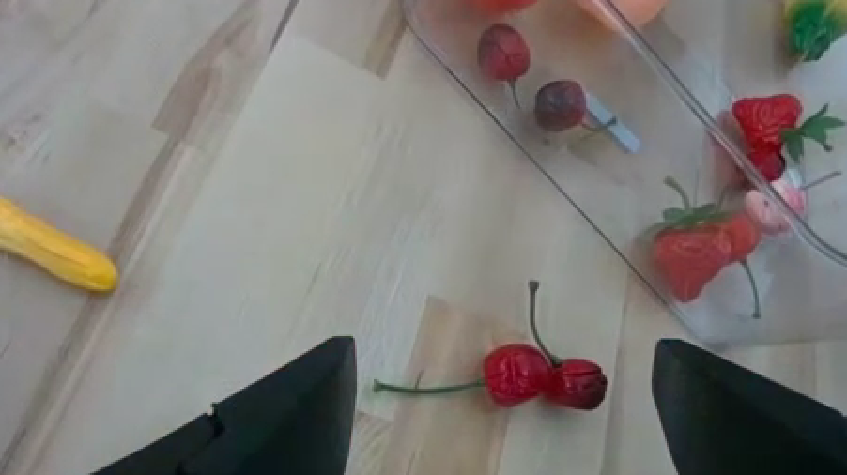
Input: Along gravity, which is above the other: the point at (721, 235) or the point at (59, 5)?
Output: point at (721, 235)
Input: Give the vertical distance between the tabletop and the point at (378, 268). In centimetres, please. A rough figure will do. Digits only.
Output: 0
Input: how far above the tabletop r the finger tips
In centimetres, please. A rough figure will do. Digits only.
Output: 11
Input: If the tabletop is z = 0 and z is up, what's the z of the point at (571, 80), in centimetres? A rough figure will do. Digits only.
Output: 2
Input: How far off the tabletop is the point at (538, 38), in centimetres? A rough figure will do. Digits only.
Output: 2
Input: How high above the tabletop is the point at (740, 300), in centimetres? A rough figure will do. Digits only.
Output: 2
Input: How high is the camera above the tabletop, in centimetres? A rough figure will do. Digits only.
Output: 20
